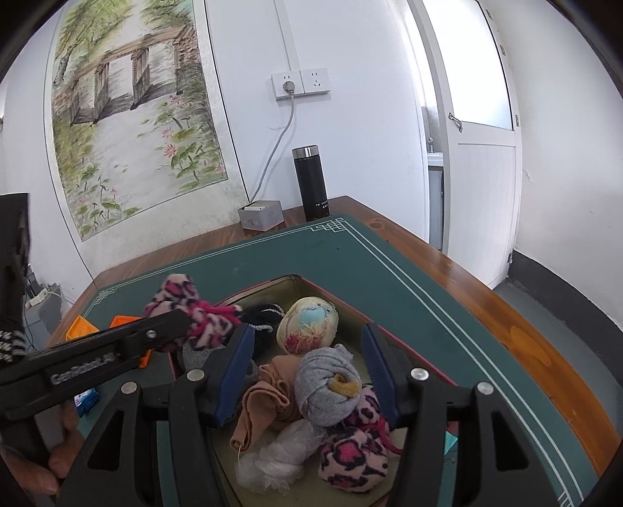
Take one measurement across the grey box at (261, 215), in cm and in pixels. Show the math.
Physical span ≈ 12.1 cm
Endpoints: (240, 220), (282, 211)
Span in pixels = √((282 - 240)² + (220 - 211)²) = 43 px
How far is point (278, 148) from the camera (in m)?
0.670
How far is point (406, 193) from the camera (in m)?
0.819
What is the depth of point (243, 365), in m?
0.099
